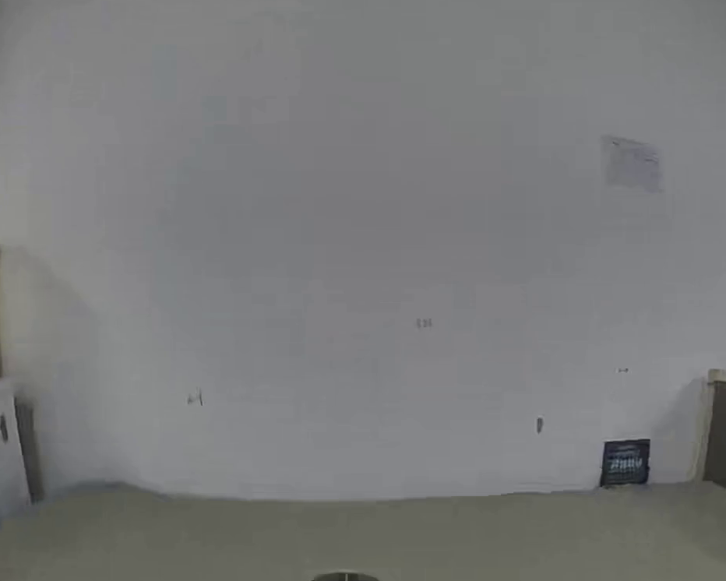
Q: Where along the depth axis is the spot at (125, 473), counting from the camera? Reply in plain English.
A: The spot at (125, 473) appears at a camera distance of 1.142 m.
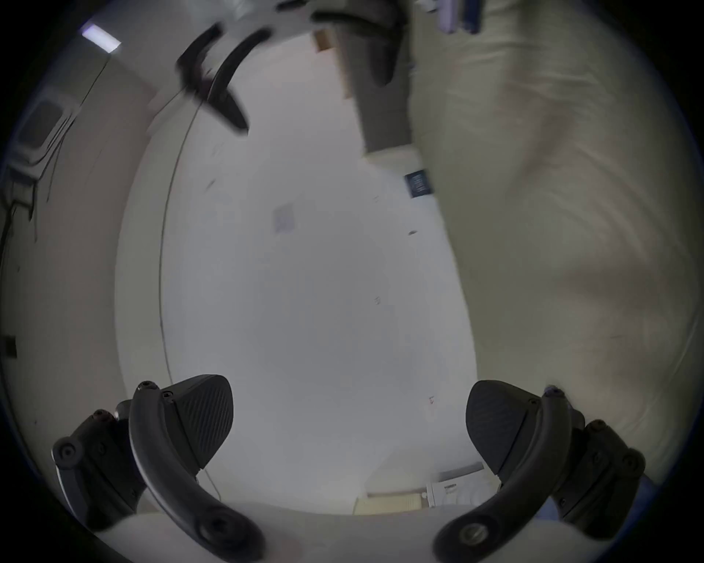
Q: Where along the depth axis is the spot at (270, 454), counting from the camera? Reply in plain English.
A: The spot at (270, 454) appears at a camera distance of 1.156 m.
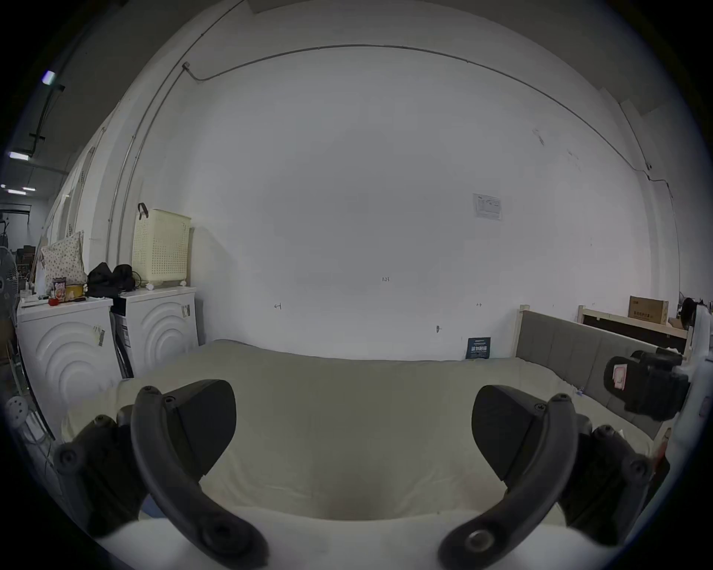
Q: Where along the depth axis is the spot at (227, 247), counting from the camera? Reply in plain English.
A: The spot at (227, 247) appears at a camera distance of 1.233 m.
